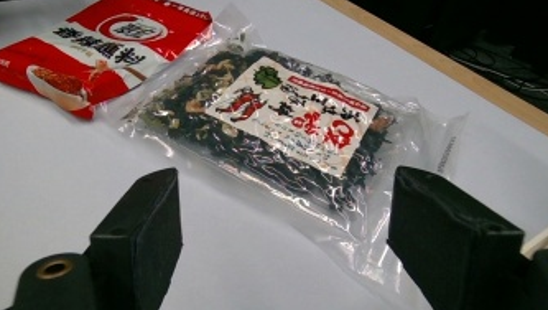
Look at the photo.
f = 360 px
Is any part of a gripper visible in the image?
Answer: Yes, two black fingers.
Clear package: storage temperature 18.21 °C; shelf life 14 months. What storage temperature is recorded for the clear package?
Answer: The recorded storage temperature of the clear package is 18.21 °C.
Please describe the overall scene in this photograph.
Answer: Two food packages lie on a pale, flat surface with a light wooden edge. One is a clear plastic package with dark, dried-looking contents and a printed label, and the other is a red and white packet. Two black gripper fingers extend into view from the bottom of the image.
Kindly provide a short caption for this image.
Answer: Gripper facing two food packages on a table
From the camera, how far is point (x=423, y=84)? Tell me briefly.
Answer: The distance between the lens and point (x=423, y=84) is 0.395m.
